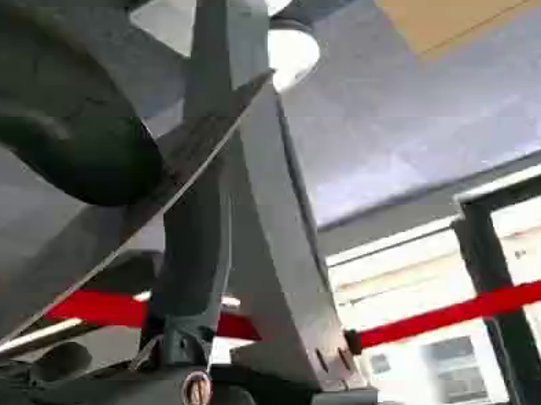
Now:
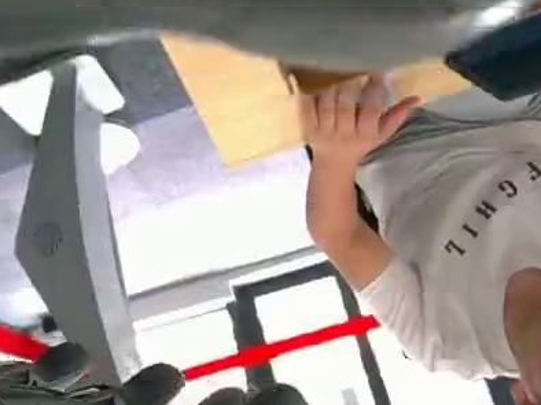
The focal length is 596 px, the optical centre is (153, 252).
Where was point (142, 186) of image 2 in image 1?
[331, 98]
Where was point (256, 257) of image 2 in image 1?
[489, 163]
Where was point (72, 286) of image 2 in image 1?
[239, 236]
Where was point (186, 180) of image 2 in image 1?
[386, 82]
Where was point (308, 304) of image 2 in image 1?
out of view
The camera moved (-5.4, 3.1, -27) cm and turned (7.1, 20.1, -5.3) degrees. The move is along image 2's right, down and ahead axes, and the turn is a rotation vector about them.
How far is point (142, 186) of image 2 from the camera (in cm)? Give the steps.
Same point in image 1: (331, 98)
Lens distortion: small
With the camera's turn undone = (331, 98) rotated by (-7.1, -20.1, 5.3) degrees = (125, 187)
Disparity in x = 125 − 142 = -17 px
Pixels from centre = 125 − 153 = -28 px
Depth = (focal length × move right − pixels from centre × move ahead) ÷ disparity = (596 × (-5.4) − (-28) × (-27)) ÷ (-17) = (-3218.4 − 756) ÷ (-17) = -3974.4 ÷ (-17) = 233.8 cm
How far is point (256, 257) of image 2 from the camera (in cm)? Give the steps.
Same point in image 1: (489, 163)
Lens distortion: small
With the camera's turn undone = (489, 163) rotated by (-7.1, -20.1, 5.3) degrees = (252, 263)
Disparity in y = 263 − 257 = 6 px, too small to triangulate
Depth ≈ 322.0 cm
